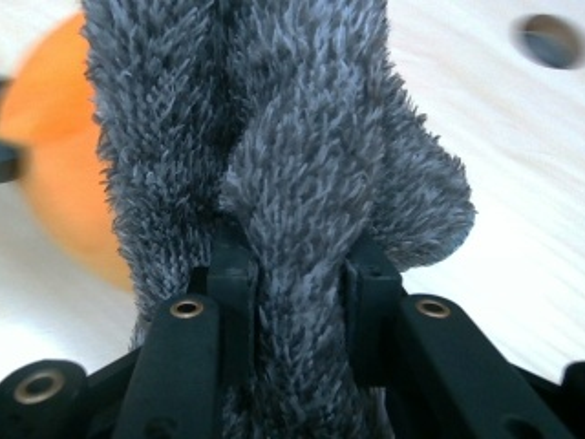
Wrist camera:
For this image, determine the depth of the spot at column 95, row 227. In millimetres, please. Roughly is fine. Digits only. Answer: 110
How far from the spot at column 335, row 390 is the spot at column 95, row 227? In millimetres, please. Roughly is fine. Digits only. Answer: 80
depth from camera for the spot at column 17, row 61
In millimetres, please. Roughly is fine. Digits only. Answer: 231
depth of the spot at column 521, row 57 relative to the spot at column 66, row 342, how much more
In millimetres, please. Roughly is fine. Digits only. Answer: 105
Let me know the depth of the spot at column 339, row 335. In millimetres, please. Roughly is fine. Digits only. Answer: 75
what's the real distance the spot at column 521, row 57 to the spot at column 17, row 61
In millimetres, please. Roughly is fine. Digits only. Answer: 333
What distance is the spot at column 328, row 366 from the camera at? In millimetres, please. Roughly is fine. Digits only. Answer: 74
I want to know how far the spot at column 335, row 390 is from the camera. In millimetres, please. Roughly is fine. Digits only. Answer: 74
